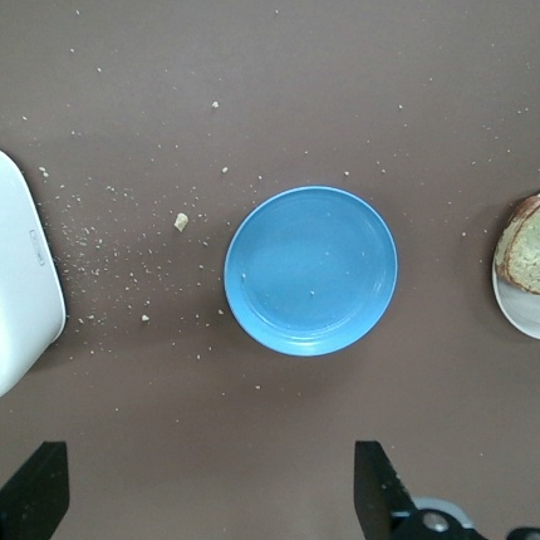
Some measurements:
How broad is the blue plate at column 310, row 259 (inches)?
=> 8 inches
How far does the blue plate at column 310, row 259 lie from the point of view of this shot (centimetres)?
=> 56 centimetres
